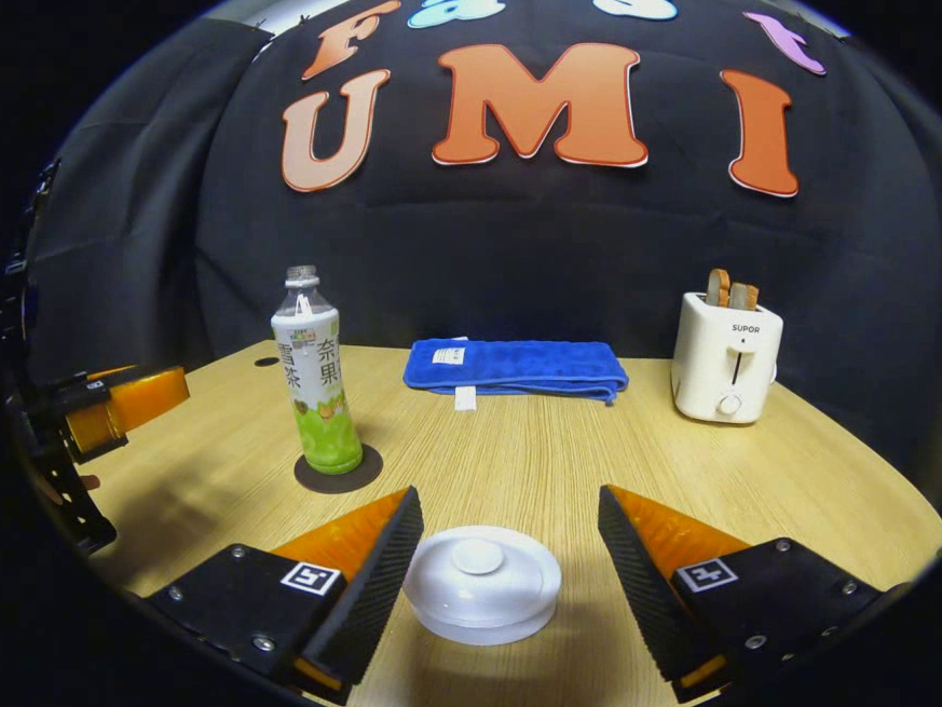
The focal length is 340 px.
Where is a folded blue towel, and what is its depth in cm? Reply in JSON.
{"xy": [514, 366], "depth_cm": 55.7}
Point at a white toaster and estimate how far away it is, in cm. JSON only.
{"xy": [727, 361], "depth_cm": 36.5}
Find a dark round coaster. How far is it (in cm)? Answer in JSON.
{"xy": [365, 474], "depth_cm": 29.3}
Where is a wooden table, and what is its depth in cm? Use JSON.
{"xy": [676, 485], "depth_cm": 27.8}
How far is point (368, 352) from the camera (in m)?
0.71
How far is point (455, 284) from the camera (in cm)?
64.4
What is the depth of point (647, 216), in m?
0.53
